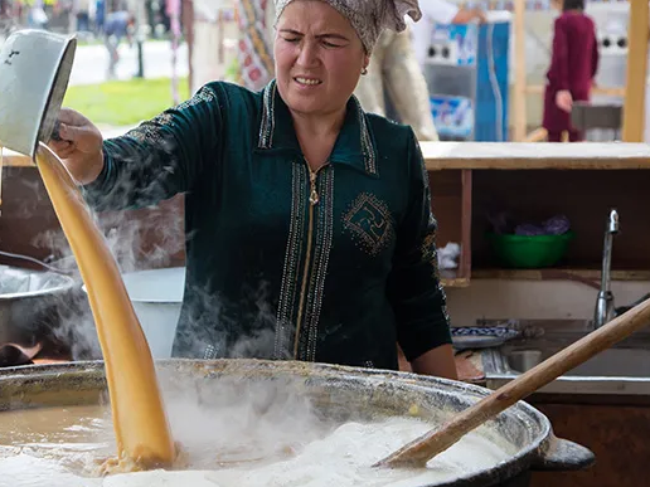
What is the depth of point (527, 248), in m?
4.488
